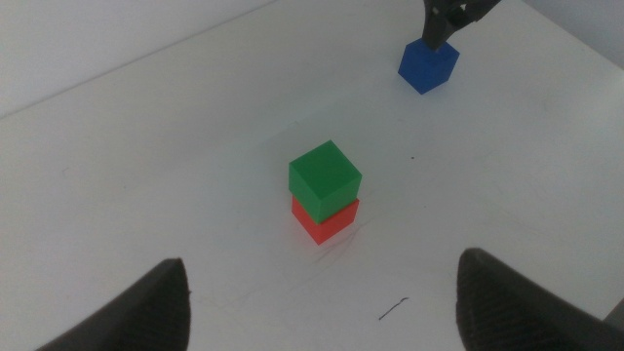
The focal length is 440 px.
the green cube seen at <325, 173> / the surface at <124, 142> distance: 12 in.
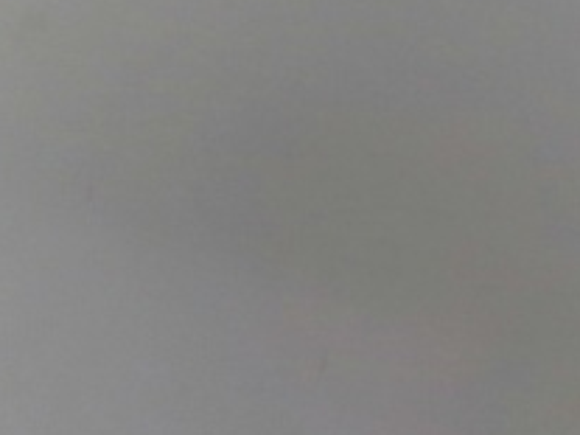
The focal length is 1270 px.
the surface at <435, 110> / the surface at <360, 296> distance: 3 in.
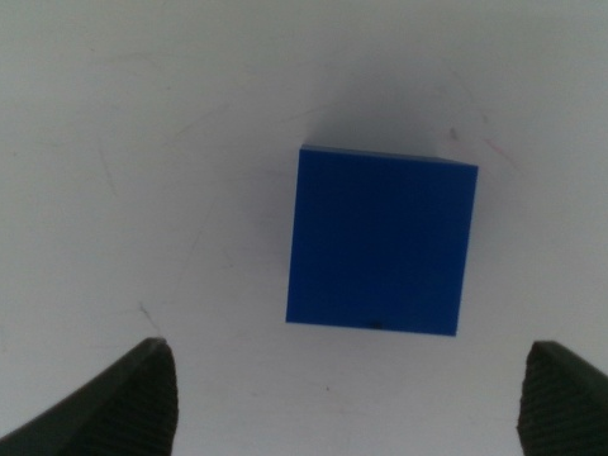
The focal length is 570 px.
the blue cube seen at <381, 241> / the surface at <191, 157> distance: 3 in.
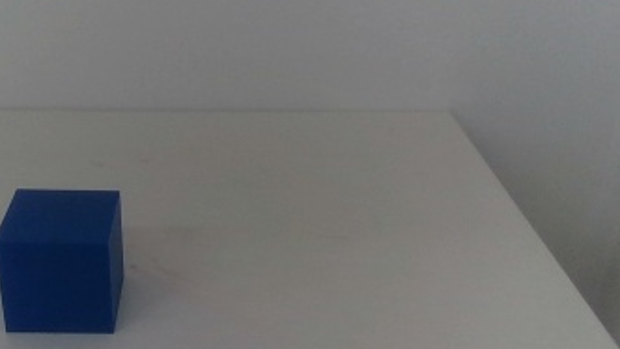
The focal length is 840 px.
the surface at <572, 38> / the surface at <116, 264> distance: 17 in.
